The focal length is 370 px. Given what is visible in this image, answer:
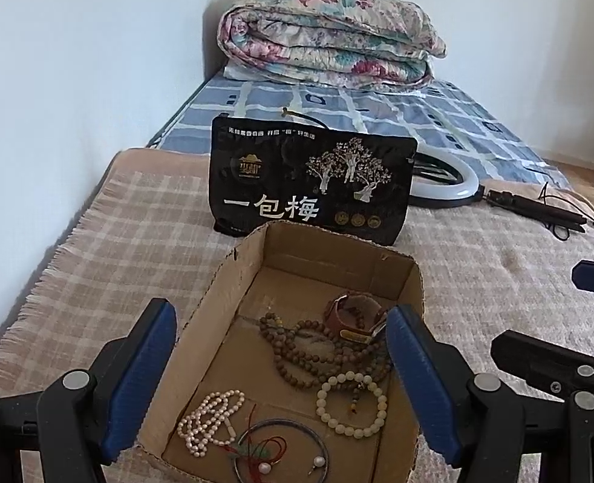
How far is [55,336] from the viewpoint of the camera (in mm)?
296

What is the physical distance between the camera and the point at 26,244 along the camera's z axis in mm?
341

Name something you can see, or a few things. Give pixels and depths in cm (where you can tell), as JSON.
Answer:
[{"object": "pale bead bracelet", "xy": [352, 404]}, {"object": "shallow cardboard box", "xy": [228, 289], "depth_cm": 33.5}, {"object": "folded floral quilt", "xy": [331, 37], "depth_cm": 103.8}, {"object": "black snack bag", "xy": [313, 189], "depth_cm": 43.0}, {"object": "brown watch", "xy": [355, 316]}, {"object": "white pearl strand", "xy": [210, 419]}]

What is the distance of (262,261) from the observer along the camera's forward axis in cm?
40.4

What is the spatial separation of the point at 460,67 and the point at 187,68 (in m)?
1.288

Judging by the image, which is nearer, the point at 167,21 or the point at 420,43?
the point at 167,21

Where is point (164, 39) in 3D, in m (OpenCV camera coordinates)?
(-0.285, -0.435, 0.688)

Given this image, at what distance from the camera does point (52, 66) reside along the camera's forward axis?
0.334 meters

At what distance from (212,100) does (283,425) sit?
2.859 ft

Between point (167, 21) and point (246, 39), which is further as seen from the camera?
point (246, 39)

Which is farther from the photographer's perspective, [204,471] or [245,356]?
[245,356]

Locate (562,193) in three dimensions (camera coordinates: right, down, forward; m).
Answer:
(0.599, -0.092, 0.677)

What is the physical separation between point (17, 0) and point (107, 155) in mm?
313

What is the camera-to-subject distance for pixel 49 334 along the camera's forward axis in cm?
29.5

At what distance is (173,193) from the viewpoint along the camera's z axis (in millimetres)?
516

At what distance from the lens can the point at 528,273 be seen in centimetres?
45.2

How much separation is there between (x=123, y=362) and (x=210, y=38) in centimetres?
123.8

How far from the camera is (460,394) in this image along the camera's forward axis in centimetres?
7.8
